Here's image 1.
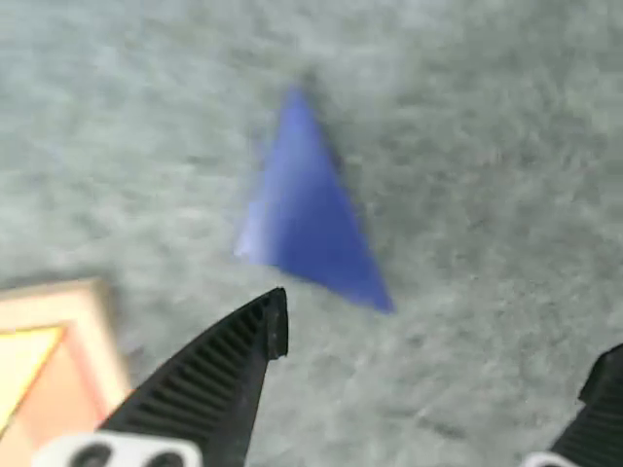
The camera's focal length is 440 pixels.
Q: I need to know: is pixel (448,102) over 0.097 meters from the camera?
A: Yes.
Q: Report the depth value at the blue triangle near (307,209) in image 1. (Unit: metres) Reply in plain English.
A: It's about 0.135 meters away.
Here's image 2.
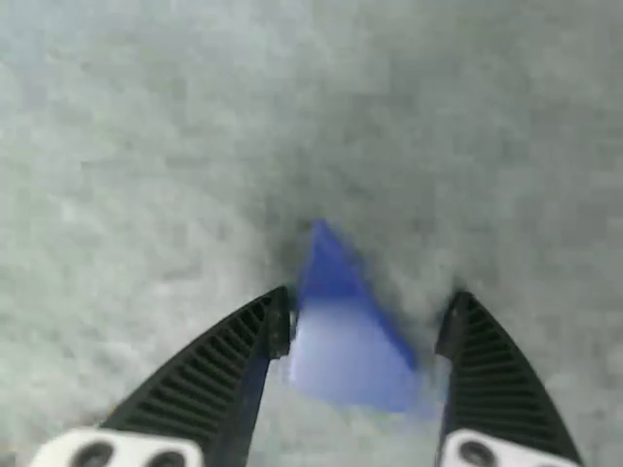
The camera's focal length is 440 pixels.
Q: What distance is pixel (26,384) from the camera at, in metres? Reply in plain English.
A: 0.151 meters, roughly.
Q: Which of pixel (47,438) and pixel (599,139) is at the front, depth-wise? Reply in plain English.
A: The nearer one is pixel (599,139).
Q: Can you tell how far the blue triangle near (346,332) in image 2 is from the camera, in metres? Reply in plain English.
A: 0.120 meters.
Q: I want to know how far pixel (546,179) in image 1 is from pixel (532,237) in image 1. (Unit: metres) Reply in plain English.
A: About 0.018 meters apart.
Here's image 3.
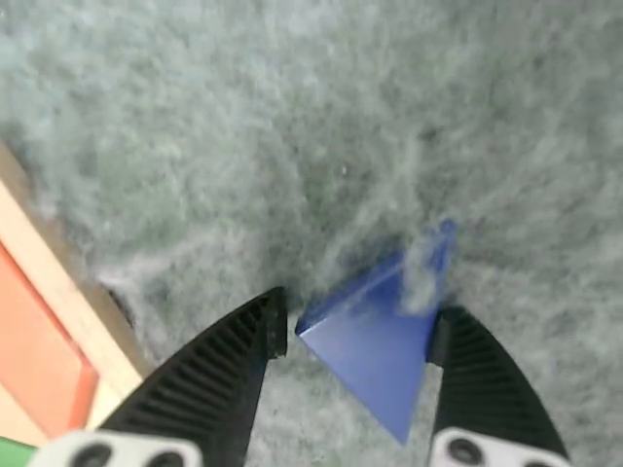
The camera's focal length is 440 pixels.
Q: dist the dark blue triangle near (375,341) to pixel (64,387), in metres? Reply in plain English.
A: Best guess: 0.090 meters.
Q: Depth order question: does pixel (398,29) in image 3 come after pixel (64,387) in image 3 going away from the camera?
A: No.
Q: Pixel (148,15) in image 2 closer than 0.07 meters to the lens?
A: No.
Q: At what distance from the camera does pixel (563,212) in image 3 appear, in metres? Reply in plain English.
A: Approximately 0.108 meters.
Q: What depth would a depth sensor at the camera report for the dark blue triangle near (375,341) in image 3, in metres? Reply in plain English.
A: Around 0.118 meters.
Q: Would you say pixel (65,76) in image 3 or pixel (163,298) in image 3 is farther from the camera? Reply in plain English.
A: It's pixel (163,298) in image 3.
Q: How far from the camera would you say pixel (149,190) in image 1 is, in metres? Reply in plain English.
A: That's 0.137 meters.
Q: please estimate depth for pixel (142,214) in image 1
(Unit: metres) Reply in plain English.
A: That's 0.140 meters.
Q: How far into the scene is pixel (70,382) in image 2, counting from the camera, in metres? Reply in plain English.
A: 0.148 meters from the camera.
